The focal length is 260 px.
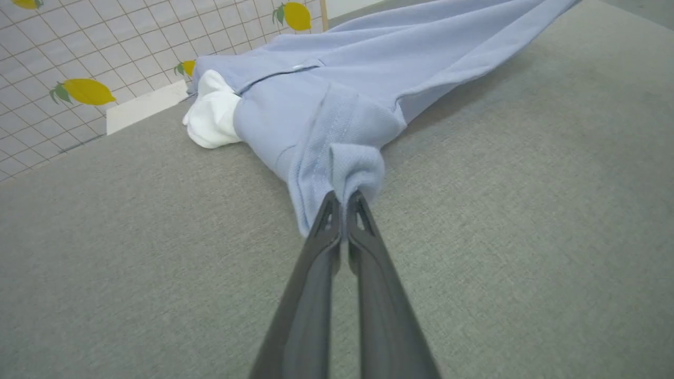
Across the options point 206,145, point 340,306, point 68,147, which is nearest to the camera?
point 340,306

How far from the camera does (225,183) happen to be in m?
0.22

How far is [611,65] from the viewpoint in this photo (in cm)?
27.9

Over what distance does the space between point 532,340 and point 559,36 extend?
375 millimetres

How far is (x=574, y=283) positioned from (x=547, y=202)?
5.9 cm

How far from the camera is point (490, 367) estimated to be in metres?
0.14

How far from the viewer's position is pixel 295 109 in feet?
0.75

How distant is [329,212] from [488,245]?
0.14 metres

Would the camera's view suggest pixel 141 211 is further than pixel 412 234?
Yes

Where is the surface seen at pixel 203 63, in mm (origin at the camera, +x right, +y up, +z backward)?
(-159, 142, -305)

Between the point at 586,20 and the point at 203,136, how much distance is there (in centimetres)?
53.6

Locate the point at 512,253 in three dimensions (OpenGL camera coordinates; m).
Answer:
(0.122, -0.051, -0.173)

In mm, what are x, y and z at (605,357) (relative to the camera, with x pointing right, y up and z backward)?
(166, -109, -144)

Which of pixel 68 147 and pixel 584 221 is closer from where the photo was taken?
pixel 584 221

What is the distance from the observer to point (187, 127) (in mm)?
274

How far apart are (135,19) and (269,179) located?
66.7 centimetres

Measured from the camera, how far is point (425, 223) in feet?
0.61

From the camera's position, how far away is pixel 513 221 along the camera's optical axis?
184mm

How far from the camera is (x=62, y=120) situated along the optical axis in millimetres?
633

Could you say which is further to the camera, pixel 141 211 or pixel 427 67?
pixel 427 67

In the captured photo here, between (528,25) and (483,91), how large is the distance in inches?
2.87

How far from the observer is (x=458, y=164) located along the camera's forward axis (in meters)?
0.21

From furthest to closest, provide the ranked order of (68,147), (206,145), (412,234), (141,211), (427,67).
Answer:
(68,147), (427,67), (206,145), (141,211), (412,234)
